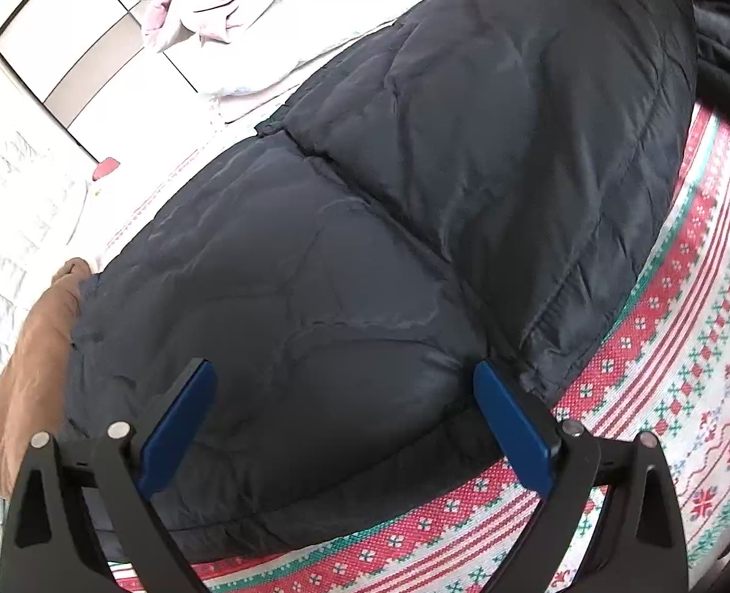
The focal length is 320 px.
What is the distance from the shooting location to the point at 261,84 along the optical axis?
380mm

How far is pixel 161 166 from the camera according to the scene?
54.8cm

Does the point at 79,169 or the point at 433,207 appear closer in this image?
the point at 433,207

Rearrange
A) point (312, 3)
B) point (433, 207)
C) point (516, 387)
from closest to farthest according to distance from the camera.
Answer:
point (516, 387) < point (433, 207) < point (312, 3)

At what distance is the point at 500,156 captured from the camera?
11.1 centimetres

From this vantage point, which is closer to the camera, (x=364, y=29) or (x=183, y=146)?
(x=364, y=29)

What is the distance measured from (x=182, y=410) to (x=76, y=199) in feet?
4.90

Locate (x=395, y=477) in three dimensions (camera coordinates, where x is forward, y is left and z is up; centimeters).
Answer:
(10.2, -1.2, -6.5)

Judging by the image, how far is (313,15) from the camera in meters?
0.32

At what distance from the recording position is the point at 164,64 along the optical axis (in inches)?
47.30

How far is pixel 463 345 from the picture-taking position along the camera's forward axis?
0.11 m

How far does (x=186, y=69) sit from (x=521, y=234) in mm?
2046

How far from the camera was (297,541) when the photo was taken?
0.331 feet

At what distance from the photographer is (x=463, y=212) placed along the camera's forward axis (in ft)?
0.40

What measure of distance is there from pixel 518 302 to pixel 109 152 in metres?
2.19

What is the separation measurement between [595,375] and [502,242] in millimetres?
78

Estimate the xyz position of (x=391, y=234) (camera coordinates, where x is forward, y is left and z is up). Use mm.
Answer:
(139, -12, 27)
